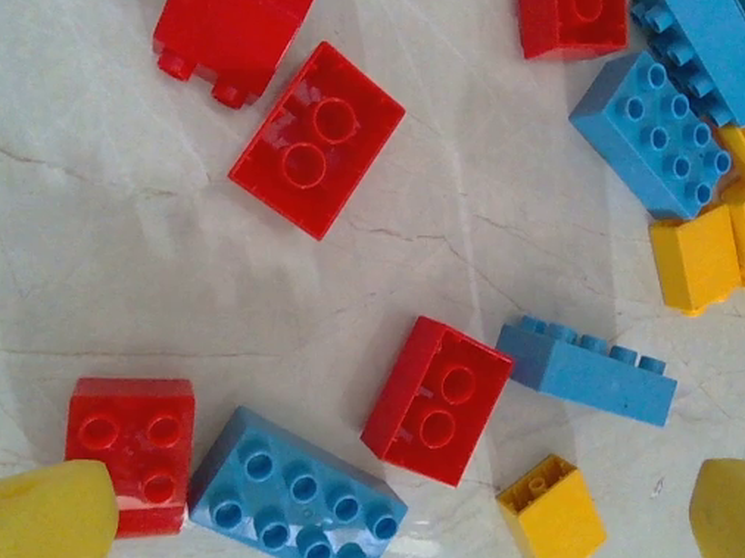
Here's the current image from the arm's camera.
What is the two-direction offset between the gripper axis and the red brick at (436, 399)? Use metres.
0.012 metres right; 0.050 metres down
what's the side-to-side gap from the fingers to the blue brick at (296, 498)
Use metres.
0.031 metres left
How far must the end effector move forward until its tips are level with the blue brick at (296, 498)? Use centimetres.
5.7 centimetres
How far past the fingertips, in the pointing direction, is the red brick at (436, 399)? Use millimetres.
86 millimetres
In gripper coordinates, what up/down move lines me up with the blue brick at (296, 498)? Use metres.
0.064 metres down
